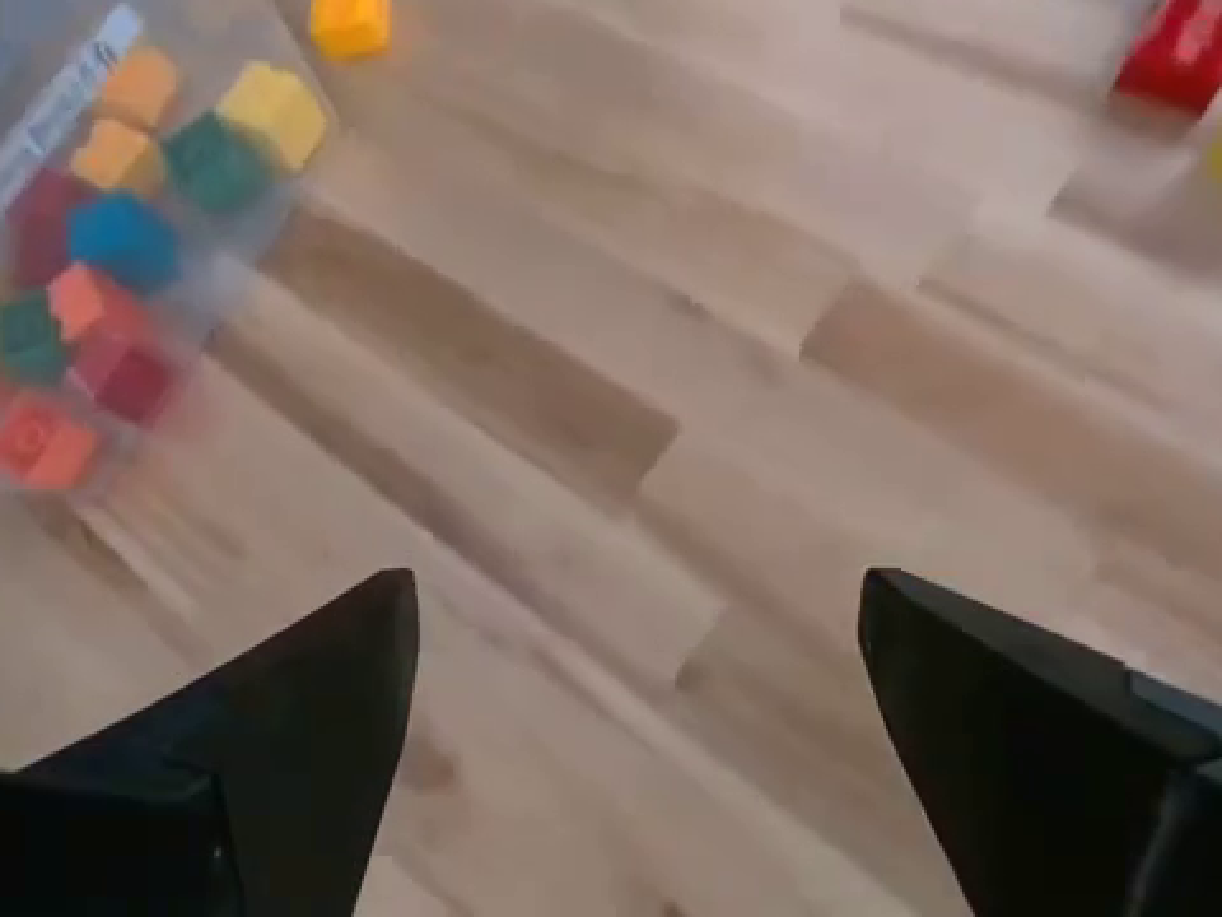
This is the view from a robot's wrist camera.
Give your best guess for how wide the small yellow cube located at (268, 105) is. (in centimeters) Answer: 4.7 centimeters
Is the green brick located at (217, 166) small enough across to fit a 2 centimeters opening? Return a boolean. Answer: False
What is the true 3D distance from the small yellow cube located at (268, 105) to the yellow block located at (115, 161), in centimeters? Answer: 7.1 centimeters
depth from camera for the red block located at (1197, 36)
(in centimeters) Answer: 27.9 centimeters
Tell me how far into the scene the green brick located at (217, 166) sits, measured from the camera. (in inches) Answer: 13.3 inches
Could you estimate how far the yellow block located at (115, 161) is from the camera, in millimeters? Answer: 305 millimeters
